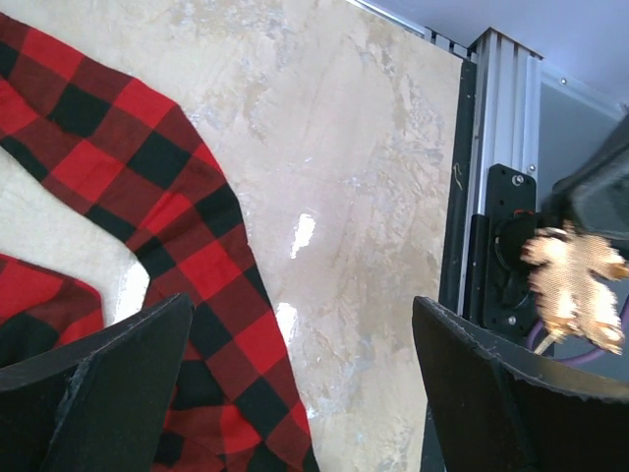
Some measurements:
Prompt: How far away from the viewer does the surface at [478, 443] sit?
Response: 87 millimetres.

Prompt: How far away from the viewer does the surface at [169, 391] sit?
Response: 127 millimetres.

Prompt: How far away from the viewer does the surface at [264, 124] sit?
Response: 377 millimetres.

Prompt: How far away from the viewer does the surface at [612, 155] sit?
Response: 129 millimetres.

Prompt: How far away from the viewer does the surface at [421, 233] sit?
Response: 421 millimetres.

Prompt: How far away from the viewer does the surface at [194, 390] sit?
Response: 295 millimetres.

